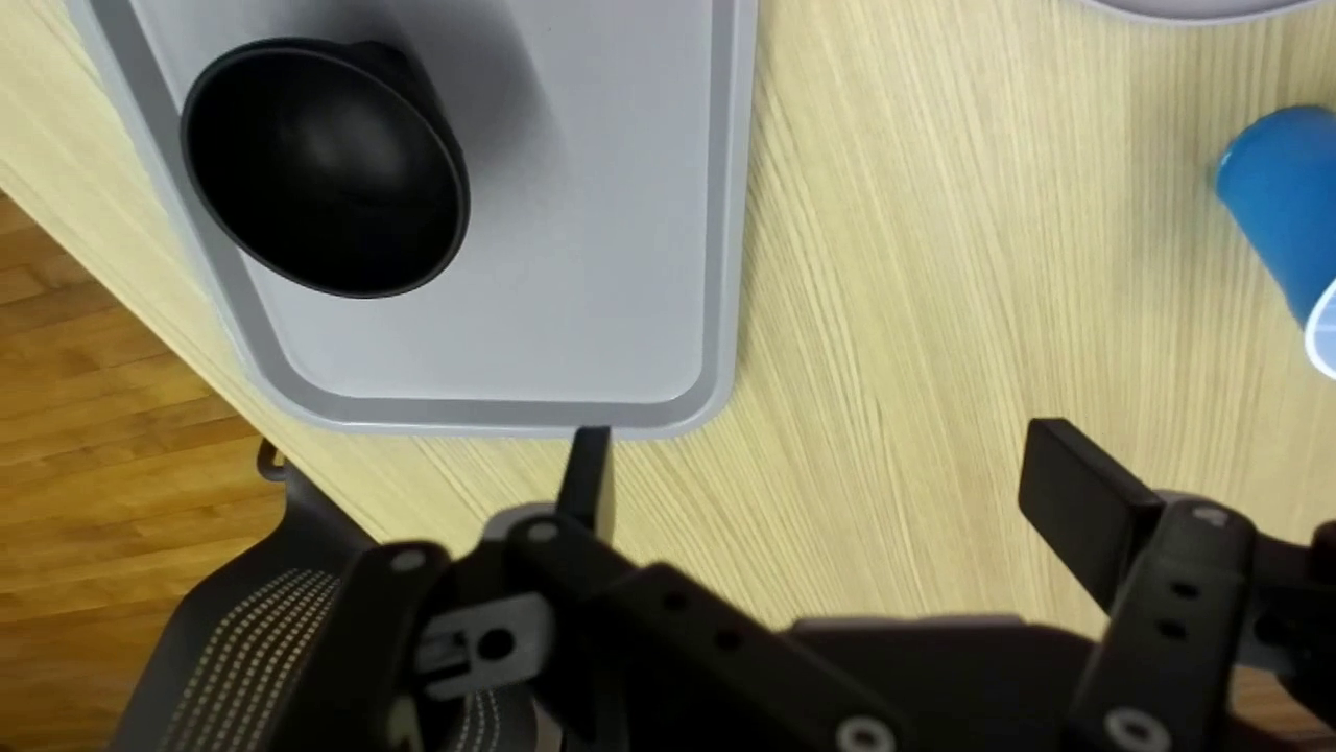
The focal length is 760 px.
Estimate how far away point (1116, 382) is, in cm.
48.3
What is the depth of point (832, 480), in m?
0.552
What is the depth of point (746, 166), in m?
0.378
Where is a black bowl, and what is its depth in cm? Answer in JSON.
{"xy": [334, 178], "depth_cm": 38.3}
